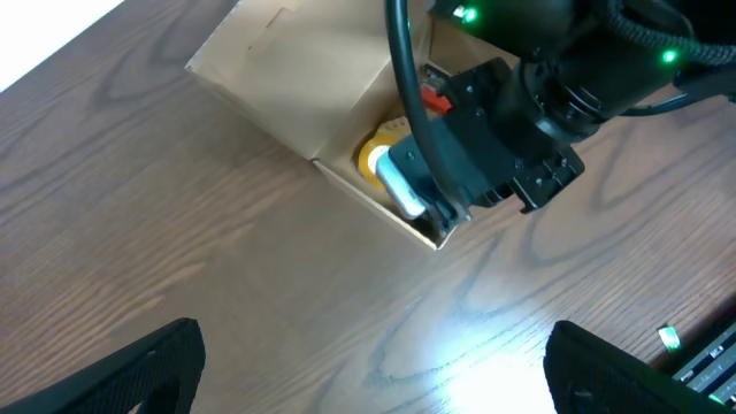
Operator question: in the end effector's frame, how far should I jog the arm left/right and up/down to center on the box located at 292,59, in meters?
Left: 0.075 m / up: 0.043 m.
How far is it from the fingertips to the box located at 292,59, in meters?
~0.322 m.
